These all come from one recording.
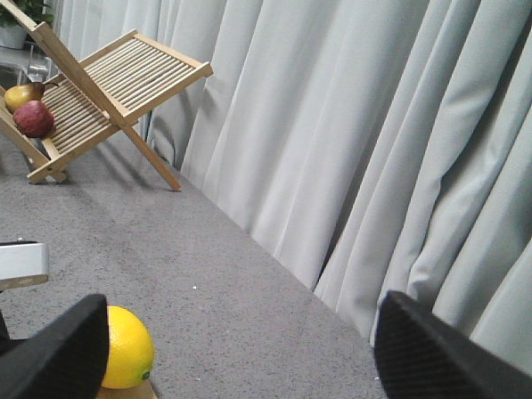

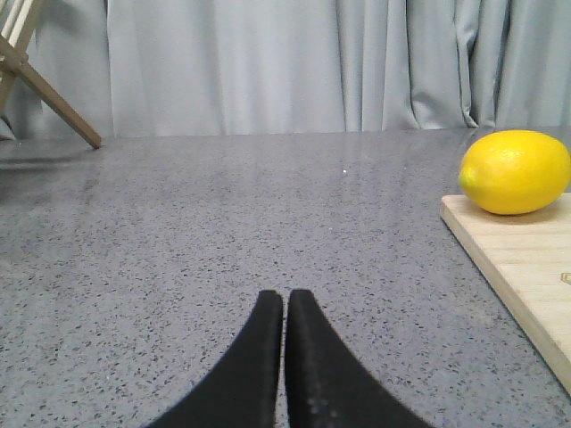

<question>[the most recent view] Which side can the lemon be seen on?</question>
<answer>right</answer>
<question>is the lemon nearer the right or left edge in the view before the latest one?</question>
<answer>left</answer>
